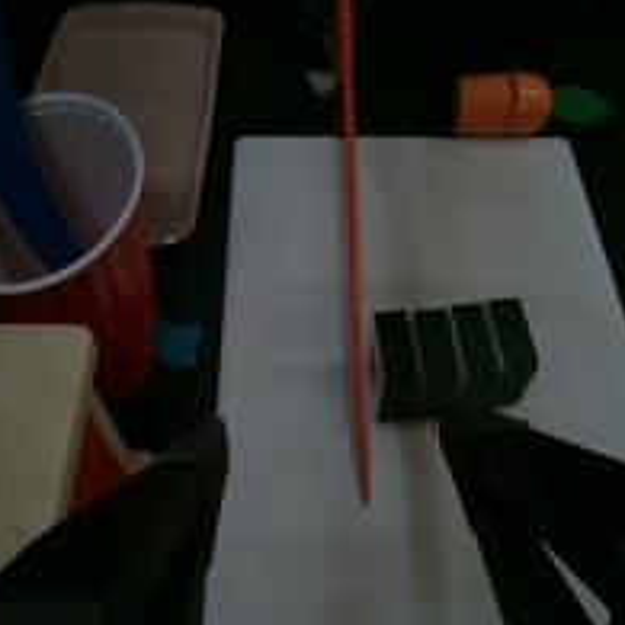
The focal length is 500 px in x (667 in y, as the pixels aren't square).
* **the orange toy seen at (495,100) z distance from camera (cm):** 40
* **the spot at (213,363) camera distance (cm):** 32
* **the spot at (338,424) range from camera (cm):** 30
